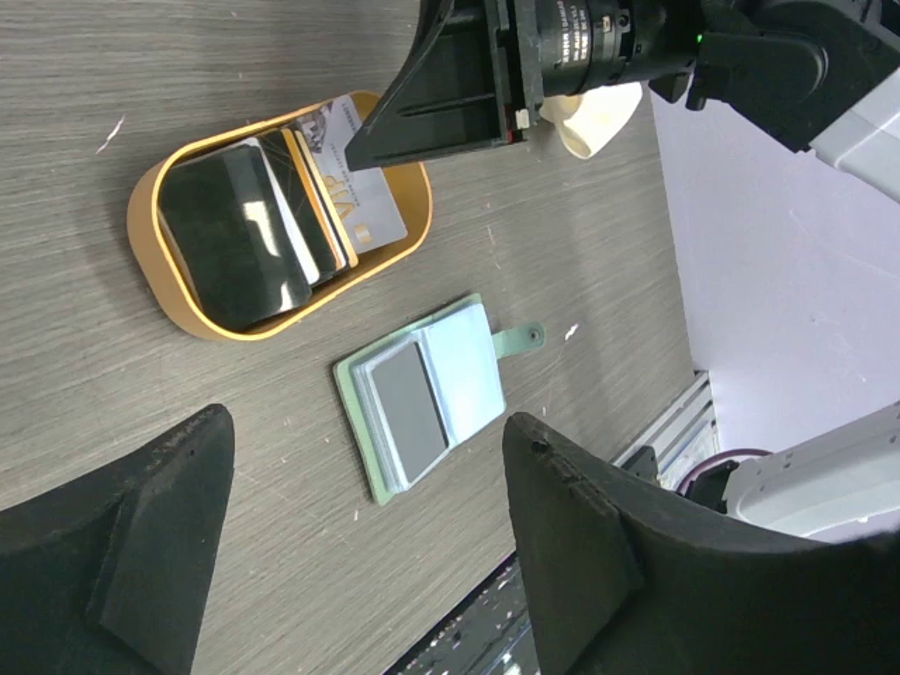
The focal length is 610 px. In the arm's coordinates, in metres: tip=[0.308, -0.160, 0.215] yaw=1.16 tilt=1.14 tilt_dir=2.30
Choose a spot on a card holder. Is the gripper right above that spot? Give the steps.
Card holder: pixel (428, 398)
Going straight down, the gripper lands at: (97, 408)
Gap right in the picture ≈ 0.221 m
Gap up in the picture ≈ 0.006 m
Picture right, in the arm's axes = (cos(yaw), sin(yaw)) = (cos(1.16), sin(1.16)) = (0.399, 0.917)
Picture up, in the arm's axes = (-sin(yaw), cos(yaw)) = (-0.917, 0.399)
Move = gap right × picture right + gap up × picture up = 0.221 × (0.399, 0.917) + 0.006 × (-0.917, 0.399) = (0.083, 0.205) m
Goal = tip + move = (0.308, -0.160) + (0.083, 0.205) = (0.391, 0.045) m
Length of the move = √(0.083² + 0.205²) = 0.221 m
Lined up (within 0.02 m)? 0.221 ≥ 0.02, so no
